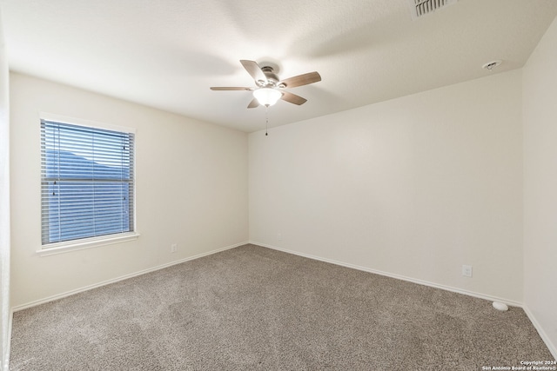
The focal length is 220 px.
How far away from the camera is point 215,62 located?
206cm

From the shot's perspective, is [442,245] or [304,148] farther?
[304,148]

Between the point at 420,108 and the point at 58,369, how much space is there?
13.7 ft

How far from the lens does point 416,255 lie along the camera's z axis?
111 inches

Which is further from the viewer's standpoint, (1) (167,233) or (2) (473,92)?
(1) (167,233)

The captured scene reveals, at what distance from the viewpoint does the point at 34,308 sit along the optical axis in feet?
7.43

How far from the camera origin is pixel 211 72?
7.31 feet

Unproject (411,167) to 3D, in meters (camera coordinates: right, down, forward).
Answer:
(1.71, -0.24, 2.85)

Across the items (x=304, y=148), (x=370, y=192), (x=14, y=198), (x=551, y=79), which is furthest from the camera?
(x=304, y=148)

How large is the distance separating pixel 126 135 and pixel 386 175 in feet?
11.9

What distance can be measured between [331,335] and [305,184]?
2417 mm

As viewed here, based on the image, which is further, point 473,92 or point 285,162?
point 285,162

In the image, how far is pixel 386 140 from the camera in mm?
3043

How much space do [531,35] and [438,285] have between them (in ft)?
8.40

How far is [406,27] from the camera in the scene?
5.35 feet

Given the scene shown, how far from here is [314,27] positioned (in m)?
1.63

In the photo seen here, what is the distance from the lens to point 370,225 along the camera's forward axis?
3.20m

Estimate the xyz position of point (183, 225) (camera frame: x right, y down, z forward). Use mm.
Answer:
(-1567, 658, 3635)

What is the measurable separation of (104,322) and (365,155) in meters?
3.56

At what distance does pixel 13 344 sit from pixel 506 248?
14.9ft

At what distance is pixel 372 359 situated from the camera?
5.26 ft

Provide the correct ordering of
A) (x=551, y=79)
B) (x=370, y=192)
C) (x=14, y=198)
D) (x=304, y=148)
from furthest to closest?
(x=304, y=148)
(x=370, y=192)
(x=14, y=198)
(x=551, y=79)

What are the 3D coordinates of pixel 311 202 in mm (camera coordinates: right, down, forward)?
(565, 286, 3828)
